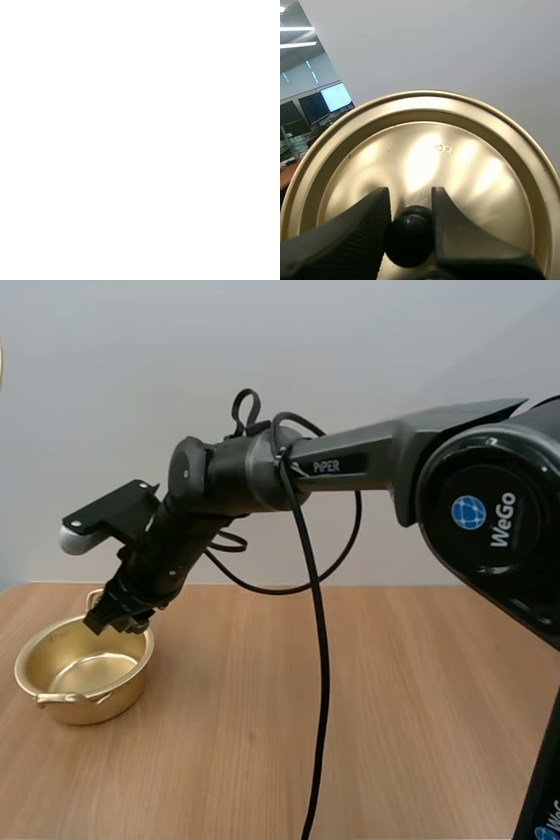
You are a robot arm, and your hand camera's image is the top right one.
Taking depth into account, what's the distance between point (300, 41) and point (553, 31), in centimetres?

approx 420.0 centimetres

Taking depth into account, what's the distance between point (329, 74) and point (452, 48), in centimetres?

approx 398.7 centimetres

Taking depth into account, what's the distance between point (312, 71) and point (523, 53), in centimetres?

approx 407.9 centimetres

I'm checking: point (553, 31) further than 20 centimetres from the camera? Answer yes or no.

yes

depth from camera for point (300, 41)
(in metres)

Maybe 3.740 metres.

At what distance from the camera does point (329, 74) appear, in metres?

About 4.013 metres.

